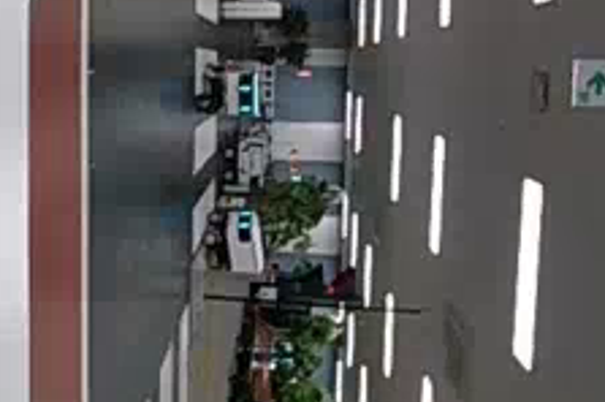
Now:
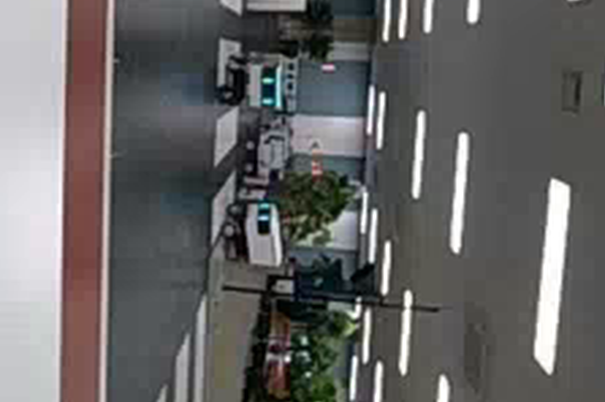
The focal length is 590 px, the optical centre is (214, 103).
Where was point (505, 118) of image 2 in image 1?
[479, 119]
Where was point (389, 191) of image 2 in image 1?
[369, 195]
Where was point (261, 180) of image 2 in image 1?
[242, 188]
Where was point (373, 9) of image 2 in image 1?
[348, 15]
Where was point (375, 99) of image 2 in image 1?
[353, 104]
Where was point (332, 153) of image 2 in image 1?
[310, 159]
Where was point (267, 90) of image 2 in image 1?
[244, 98]
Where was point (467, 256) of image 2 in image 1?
[446, 257]
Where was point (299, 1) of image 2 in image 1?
[275, 8]
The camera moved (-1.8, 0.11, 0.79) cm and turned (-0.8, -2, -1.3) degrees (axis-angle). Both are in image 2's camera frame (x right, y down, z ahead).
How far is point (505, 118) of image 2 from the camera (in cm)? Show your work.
Match in image 1: (479, 119)
Lens distortion: small
Corrected for the turn = (479, 119) rotated by (0.8, 2, 1.3) degrees = (504, 117)
Shift in x = 504 - 505 = -1 px, too small to triangulate
Depth: about 491.7 cm
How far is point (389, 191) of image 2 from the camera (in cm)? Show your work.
Match in image 1: (369, 195)
Lens distortion: small
Corrected for the turn = (369, 195) rotated by (0.8, 2, 1.3) degrees = (389, 191)
Shift in x = 389 - 389 = 0 px, too small to triangulate
Depth: about 1003.1 cm
